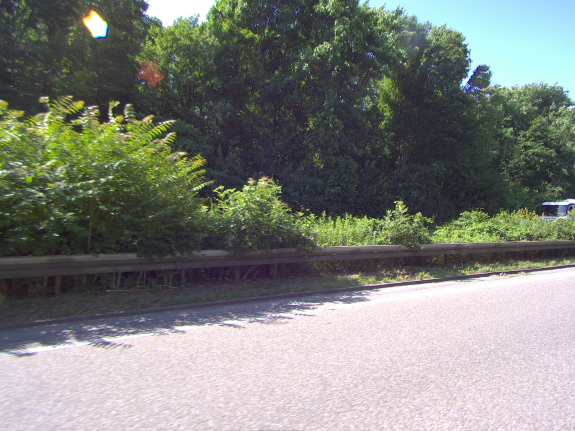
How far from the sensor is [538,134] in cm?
5389

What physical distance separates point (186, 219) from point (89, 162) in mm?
1894

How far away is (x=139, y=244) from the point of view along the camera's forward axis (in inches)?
229

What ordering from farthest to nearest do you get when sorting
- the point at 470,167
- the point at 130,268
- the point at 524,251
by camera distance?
the point at 470,167
the point at 524,251
the point at 130,268

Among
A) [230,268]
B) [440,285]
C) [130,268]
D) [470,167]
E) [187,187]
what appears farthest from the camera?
[470,167]

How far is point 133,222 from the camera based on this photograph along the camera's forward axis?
5990mm

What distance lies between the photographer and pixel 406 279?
855 cm

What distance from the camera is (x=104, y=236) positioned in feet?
19.3

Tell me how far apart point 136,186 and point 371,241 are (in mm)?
5662

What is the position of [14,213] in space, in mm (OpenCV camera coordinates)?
(-4175, -25, 5298)

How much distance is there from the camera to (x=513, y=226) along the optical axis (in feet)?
44.1

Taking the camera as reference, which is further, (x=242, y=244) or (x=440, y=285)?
(x=440, y=285)

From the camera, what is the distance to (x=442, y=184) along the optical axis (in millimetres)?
40595

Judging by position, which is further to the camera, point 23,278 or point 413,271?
point 413,271

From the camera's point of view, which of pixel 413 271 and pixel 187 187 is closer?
pixel 187 187

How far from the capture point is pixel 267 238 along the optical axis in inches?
284

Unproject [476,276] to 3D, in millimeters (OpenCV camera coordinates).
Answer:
(5040, 1564, 9580)

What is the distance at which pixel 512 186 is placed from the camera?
154 ft

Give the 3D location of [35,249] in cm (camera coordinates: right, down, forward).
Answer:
(-372, 49, 511)

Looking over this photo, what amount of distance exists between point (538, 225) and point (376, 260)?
32.0 ft

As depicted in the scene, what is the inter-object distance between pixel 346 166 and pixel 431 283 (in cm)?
2230

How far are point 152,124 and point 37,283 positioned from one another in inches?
130

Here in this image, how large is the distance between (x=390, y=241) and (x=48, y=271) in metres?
7.56
